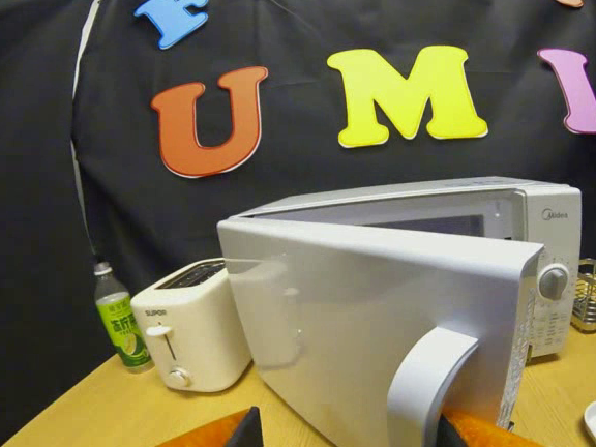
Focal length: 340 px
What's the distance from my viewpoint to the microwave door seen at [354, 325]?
Maybe 6.4 inches.
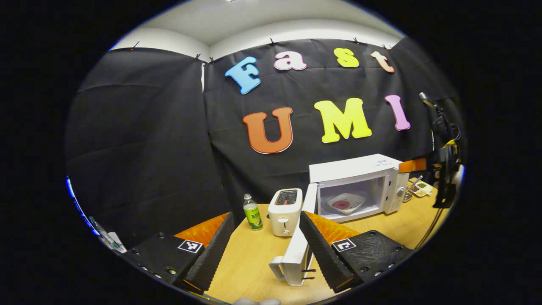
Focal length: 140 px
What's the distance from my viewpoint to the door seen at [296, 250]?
Maybe 6.0 inches.
